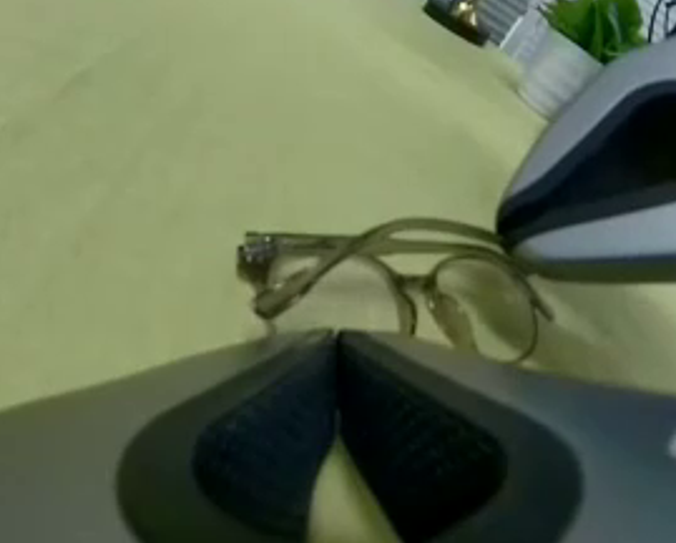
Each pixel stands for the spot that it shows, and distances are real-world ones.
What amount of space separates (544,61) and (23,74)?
50.9cm

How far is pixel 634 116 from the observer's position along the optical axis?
0.112 metres

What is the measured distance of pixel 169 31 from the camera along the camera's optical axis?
18.7 cm

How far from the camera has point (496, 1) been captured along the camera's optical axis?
66.3 centimetres

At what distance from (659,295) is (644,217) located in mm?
255

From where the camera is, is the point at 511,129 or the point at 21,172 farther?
the point at 511,129

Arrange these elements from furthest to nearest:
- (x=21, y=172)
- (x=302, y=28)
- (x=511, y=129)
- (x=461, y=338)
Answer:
(x=511, y=129), (x=302, y=28), (x=461, y=338), (x=21, y=172)

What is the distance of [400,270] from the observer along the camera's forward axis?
0.169m

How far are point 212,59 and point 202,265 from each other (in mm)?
137

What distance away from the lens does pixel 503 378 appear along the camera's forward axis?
8.6 cm

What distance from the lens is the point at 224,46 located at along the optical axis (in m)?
0.202

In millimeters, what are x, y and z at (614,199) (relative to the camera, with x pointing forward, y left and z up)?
(114, -95, 18)

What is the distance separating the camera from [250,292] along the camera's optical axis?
134 millimetres

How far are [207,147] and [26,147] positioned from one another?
0.249 ft

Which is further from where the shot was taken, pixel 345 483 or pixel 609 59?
pixel 609 59

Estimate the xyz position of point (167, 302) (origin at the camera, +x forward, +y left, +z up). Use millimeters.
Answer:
(119, 54, -12)

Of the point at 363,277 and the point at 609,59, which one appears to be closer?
the point at 363,277

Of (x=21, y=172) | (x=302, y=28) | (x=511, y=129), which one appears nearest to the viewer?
(x=21, y=172)

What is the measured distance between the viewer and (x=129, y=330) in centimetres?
11.0

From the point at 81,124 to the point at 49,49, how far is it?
63 millimetres

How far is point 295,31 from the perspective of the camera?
0.255m

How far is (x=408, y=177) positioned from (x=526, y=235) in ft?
0.299

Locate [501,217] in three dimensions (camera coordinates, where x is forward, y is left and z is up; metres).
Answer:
(0.143, -0.064, 0.019)
